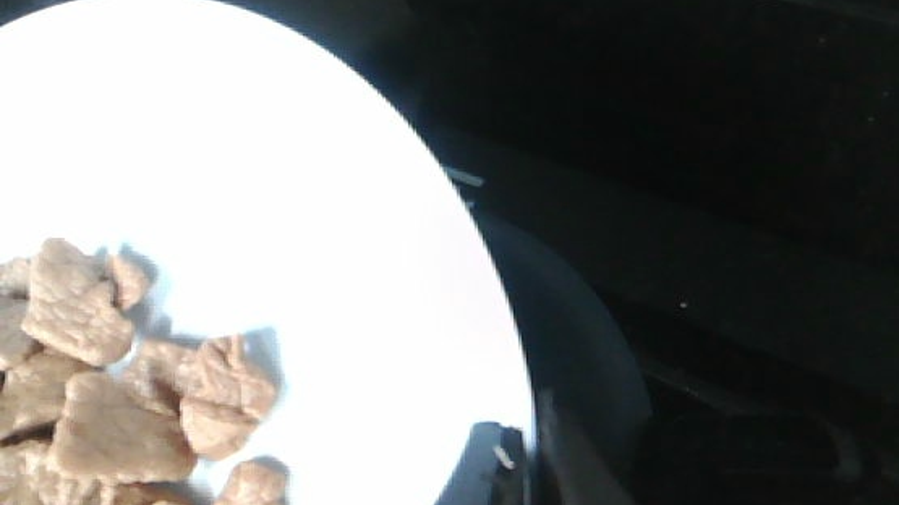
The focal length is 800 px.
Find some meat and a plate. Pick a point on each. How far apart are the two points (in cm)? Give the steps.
Meat: pixel (114, 444), depth ≈ 14.1 cm
Plate: pixel (245, 135), depth ≈ 13.6 cm
Offset across the image ≈ 5.9 cm
Depth offset = 14.1 - 13.6 = 0.5 cm
Distance = √(offset across the image² + depth offset²) = √(5.9² + 0.5²) = 5.9 cm
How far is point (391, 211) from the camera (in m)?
0.13
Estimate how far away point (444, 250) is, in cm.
11.6
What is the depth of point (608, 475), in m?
0.09
